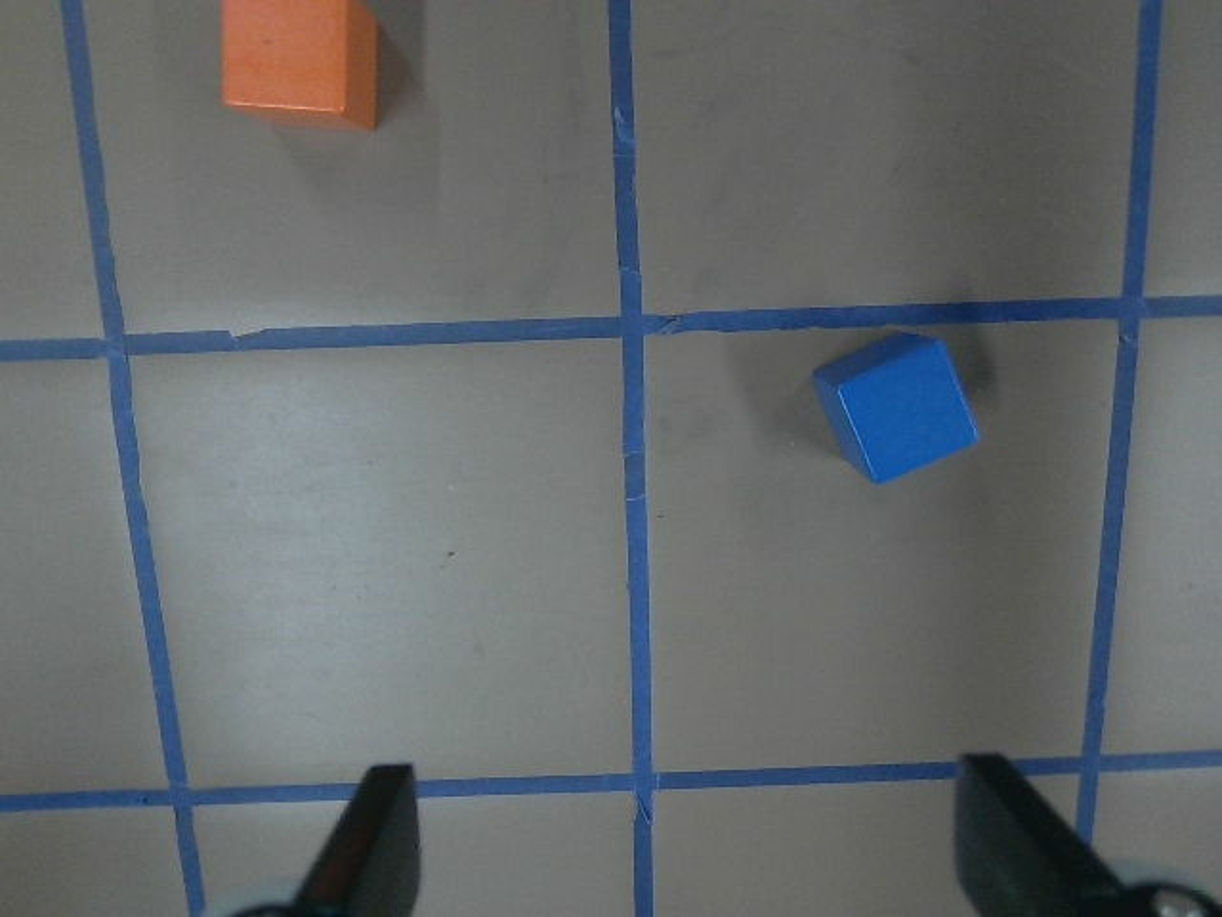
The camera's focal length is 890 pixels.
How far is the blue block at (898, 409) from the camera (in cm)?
40.3
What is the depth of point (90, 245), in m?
0.409
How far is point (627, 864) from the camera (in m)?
0.481
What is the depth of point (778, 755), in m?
0.469
